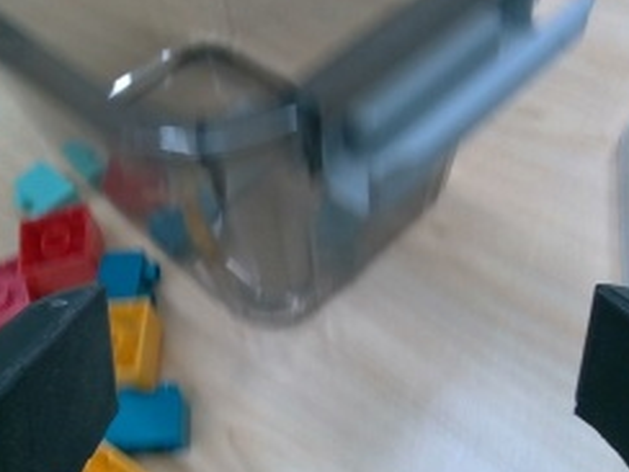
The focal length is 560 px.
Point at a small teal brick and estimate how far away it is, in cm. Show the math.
Location: (45, 192)
Edge pixels: (23, 212), (60, 175)
Span in pixels = √((60 - 23)² + (212 - 175)²) = 52 px
Real span ≈ 2.6 cm
Depth = focal length · real span / span in pixels = 560 · 2.6 / 52 = 28.0 cm
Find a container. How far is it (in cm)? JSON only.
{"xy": [310, 166], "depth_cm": 13.8}
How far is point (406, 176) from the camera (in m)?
0.130
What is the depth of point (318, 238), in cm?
19.1
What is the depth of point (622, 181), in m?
0.260
